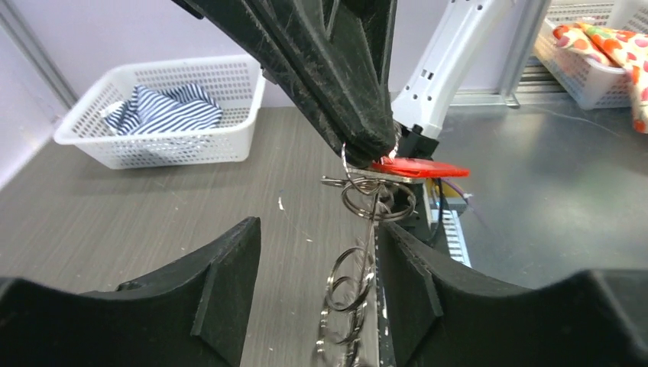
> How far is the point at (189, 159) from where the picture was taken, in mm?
609 mm
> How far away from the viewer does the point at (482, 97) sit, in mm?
708 mm
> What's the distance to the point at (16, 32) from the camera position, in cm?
67.1 cm
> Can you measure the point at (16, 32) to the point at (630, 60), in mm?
1156 mm
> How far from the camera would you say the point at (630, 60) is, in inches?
21.7 in
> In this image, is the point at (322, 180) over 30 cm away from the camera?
yep
